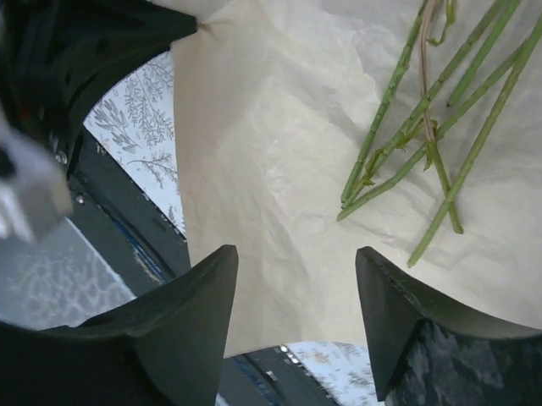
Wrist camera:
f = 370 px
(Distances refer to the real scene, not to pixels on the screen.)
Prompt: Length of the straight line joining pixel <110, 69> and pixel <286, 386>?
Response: 29.7 centimetres.

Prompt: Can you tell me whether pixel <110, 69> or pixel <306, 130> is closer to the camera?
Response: Pixel <110, 69>.

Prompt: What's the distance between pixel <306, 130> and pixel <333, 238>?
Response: 8.3 centimetres.

